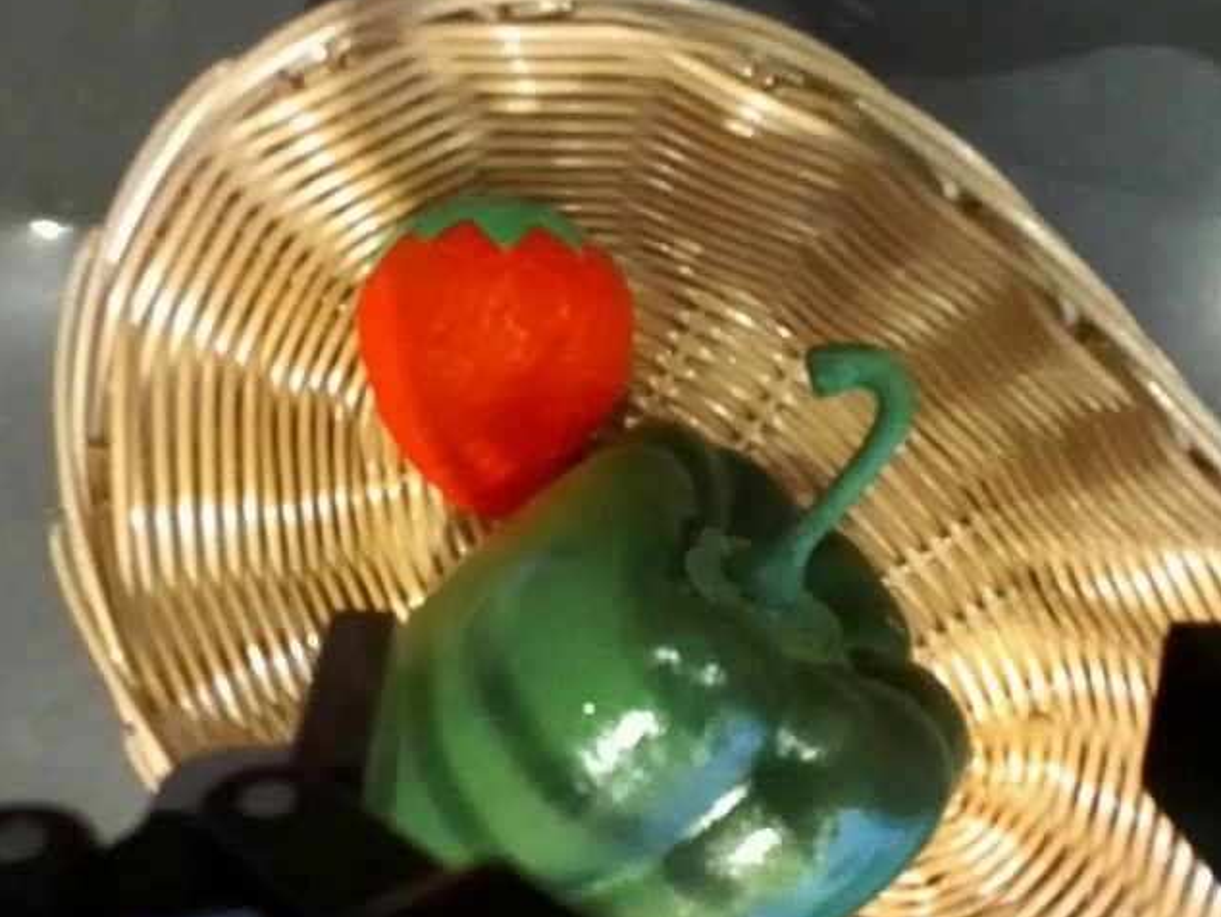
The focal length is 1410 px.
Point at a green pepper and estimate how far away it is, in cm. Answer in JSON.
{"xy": [669, 734], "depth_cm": 17.9}
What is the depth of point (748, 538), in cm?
20.5
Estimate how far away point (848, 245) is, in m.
0.218
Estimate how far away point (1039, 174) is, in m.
0.245
